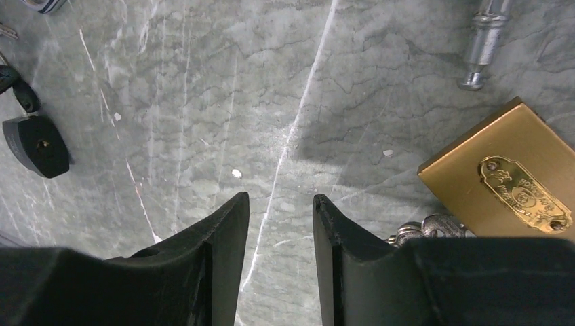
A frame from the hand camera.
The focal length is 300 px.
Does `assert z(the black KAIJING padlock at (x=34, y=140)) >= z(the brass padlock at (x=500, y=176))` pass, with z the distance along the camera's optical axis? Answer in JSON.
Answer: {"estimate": "yes"}
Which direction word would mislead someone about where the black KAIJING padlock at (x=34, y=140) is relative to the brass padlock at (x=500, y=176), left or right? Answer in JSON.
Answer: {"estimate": "right"}
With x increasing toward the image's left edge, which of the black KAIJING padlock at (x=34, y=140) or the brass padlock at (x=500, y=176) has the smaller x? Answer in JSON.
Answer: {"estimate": "the brass padlock"}
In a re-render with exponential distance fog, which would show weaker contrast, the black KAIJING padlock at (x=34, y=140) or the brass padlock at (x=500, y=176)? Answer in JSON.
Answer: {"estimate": "the black KAIJING padlock"}
